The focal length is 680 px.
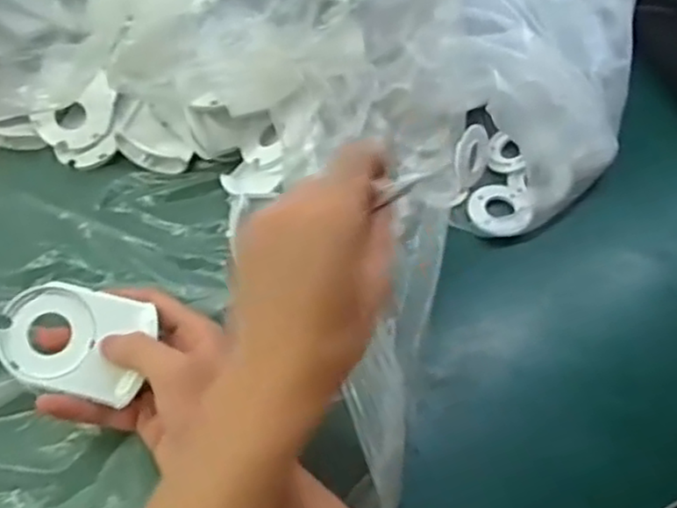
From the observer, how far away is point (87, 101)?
1.716 feet

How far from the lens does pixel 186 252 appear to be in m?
0.472

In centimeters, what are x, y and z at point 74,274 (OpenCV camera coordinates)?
(-18.0, 1.3, 46.1)

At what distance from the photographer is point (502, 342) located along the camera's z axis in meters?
0.439

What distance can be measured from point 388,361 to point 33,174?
309mm

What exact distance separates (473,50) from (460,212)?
0.376 feet

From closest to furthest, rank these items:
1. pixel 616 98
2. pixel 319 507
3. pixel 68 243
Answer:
pixel 319 507 → pixel 68 243 → pixel 616 98

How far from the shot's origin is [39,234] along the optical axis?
47.7 centimetres

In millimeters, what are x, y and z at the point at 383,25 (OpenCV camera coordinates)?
(35, -179, 522)

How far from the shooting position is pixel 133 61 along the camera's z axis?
0.474m

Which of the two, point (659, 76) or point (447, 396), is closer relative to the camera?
point (447, 396)

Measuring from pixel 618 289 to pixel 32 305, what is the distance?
376mm

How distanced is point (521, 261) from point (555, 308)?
44 millimetres

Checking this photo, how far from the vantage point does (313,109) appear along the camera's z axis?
462 mm

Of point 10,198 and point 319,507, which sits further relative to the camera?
point 10,198

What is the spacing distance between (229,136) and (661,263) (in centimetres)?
32.4

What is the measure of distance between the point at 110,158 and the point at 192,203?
7.6 cm

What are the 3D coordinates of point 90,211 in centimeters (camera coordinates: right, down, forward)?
(-18.1, -3.2, 49.2)

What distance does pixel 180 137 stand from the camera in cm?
51.3

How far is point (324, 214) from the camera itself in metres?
0.302

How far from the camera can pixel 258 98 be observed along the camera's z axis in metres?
0.468

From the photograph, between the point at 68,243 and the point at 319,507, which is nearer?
the point at 319,507

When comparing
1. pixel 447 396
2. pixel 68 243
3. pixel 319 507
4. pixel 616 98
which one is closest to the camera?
pixel 319 507
